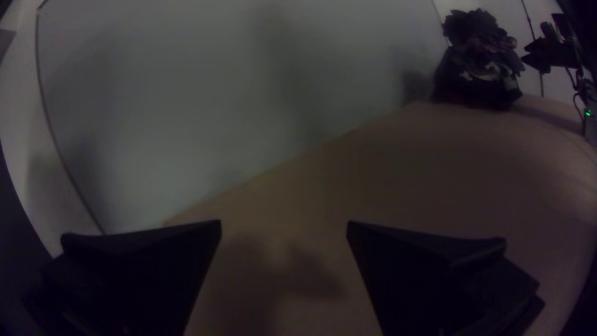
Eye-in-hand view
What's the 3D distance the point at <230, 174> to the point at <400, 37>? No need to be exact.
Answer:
90 cm
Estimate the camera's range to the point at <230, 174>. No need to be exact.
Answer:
69 cm
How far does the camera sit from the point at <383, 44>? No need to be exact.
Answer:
68 cm
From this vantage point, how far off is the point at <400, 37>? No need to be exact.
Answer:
69 cm
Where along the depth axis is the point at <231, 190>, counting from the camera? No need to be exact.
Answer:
49 cm
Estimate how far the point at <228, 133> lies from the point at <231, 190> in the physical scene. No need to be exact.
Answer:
23 cm
